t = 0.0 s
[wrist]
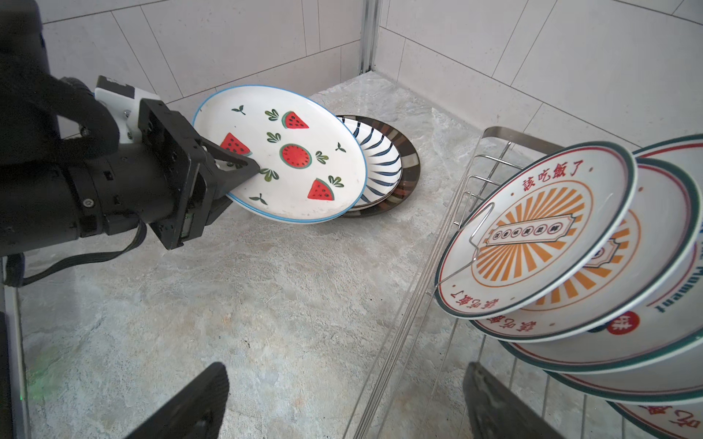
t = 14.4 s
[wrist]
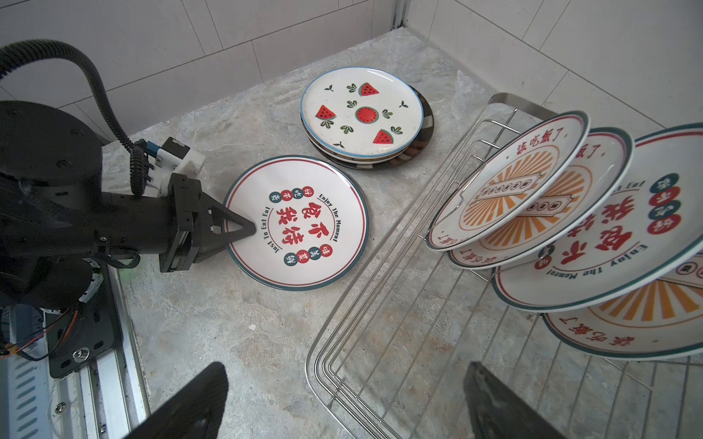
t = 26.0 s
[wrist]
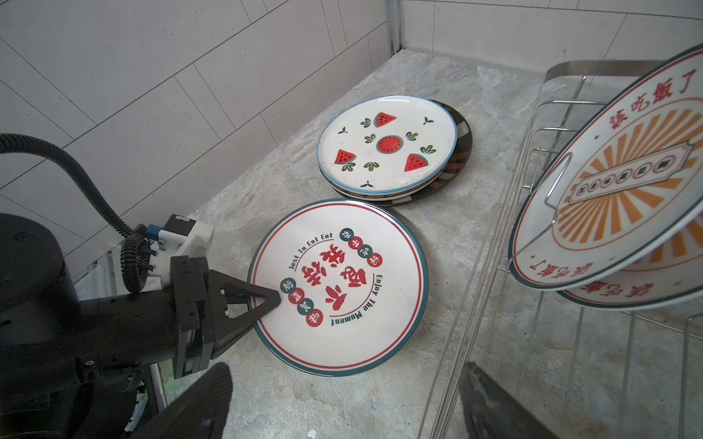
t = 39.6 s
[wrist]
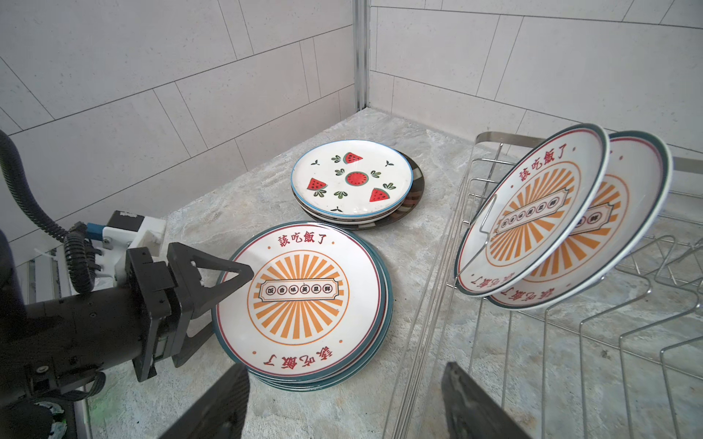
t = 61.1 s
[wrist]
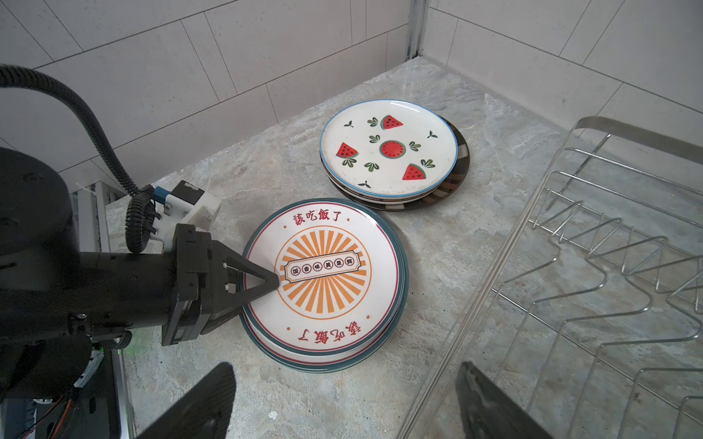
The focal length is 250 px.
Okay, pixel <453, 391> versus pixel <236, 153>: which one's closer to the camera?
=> pixel <453, 391>
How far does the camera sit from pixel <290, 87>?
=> about 53.2 centimetres
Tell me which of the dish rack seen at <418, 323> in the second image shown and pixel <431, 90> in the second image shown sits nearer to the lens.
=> the dish rack seen at <418, 323> in the second image shown
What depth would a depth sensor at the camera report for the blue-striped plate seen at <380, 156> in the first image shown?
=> about 40.9 centimetres
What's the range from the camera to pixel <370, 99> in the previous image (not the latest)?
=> about 71.2 centimetres
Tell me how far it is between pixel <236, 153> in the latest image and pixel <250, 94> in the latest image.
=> about 12.9 centimetres
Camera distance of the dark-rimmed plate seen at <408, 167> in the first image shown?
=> about 39.1 centimetres
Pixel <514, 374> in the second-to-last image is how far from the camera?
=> about 25.2 centimetres
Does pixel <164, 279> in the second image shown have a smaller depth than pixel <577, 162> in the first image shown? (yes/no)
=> no
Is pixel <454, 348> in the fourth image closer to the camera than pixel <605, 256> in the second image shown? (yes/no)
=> no
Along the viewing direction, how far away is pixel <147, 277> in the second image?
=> about 33.9 centimetres
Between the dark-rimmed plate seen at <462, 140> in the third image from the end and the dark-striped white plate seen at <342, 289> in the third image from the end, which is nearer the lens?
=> the dark-striped white plate
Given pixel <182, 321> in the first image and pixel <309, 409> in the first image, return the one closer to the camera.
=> pixel <309, 409> in the first image
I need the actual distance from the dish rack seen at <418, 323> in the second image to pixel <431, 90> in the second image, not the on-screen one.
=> about 43.3 centimetres
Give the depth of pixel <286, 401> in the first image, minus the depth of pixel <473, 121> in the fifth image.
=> -20.7 centimetres
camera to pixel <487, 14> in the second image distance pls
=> about 47.6 centimetres
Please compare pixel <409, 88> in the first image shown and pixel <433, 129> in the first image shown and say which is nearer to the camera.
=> pixel <433, 129> in the first image shown
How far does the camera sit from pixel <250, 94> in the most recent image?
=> about 49.7 centimetres
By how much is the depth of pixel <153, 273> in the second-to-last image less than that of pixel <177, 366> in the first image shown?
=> 6.7 centimetres
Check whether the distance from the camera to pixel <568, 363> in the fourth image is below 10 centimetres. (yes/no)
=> no
